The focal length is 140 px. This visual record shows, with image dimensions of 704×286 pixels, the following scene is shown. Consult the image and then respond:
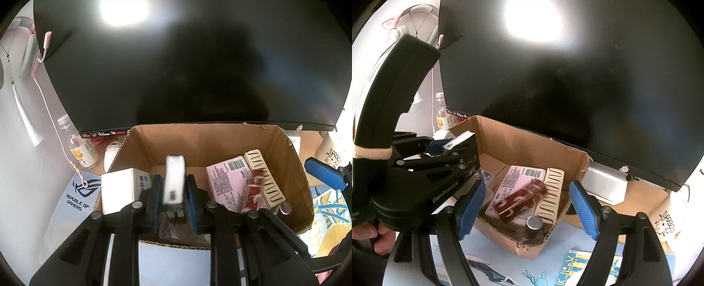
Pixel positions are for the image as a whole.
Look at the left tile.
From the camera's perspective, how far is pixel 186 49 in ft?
0.40

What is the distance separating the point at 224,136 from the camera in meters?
0.19

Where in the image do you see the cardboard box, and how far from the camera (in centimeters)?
[198, 141], 20.7 centimeters

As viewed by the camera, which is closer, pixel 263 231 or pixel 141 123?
pixel 263 231

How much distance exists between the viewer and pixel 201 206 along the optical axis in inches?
3.11

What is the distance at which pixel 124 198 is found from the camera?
0.364 feet

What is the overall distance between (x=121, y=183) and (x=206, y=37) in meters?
0.17

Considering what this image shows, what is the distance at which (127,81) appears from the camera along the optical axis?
0.15 metres

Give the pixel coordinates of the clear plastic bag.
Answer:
[176, 231]

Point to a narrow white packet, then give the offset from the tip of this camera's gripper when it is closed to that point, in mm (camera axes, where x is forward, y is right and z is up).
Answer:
(174,176), offset (-28, 0, 10)

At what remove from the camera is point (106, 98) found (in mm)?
174

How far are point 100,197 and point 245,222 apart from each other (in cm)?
13.4

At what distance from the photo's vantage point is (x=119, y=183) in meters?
0.12

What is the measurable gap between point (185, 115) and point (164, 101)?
3.7 cm

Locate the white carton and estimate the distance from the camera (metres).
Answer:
[119,191], 0.115 metres

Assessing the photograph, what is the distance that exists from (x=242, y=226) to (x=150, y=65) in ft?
0.57

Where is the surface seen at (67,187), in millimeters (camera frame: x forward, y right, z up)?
(251, -268, -109)

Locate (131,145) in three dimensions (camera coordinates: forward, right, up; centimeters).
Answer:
(19.9, -6.4, -0.2)

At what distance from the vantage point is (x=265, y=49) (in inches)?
4.06

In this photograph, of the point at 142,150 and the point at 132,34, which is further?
the point at 142,150

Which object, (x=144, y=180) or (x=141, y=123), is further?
(x=141, y=123)
